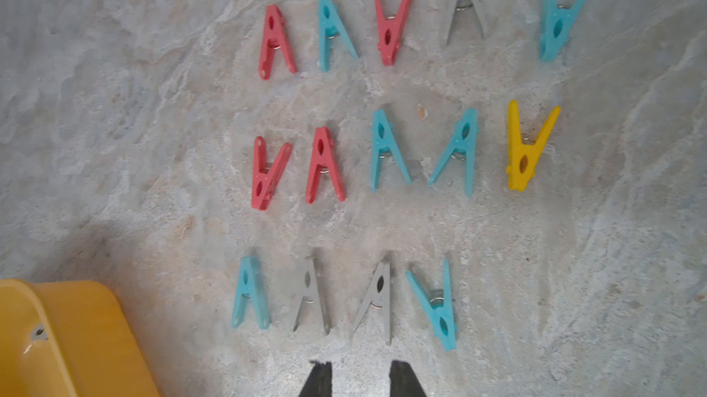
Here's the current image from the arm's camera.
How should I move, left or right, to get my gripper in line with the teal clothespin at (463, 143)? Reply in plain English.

Compared with the jaws, the teal clothespin at (463, 143) is off to the right.

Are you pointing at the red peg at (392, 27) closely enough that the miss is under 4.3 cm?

no

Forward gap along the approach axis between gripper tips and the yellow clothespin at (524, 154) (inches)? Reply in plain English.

Ignoring sideways offset, the yellow clothespin at (524, 154) is ahead of the fingertips along the tool axis by 4.8 in.

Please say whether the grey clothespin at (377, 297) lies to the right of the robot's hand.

yes

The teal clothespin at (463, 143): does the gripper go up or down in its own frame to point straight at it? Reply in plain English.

To aim directly at the teal clothespin at (463, 143), the end effector must shift, in its own frame, up.

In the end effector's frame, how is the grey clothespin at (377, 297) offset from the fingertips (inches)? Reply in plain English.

Measured from the fingertips in the gripper's frame, the grey clothespin at (377, 297) lies 0.4 in to the right, 2.5 in down and 4.0 in forward.

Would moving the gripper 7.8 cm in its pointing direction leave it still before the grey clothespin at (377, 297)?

yes

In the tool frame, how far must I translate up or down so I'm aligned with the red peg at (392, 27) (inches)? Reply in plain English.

In the gripper's own frame, the vertical correction needed to align with the red peg at (392, 27) is 3.9 in up.

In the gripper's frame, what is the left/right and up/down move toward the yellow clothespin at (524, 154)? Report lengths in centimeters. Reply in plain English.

In gripper coordinates, pointing the fingers straight at the yellow clothespin at (524, 154) calls for a shift of 10.4 cm to the right and 2.9 cm up.

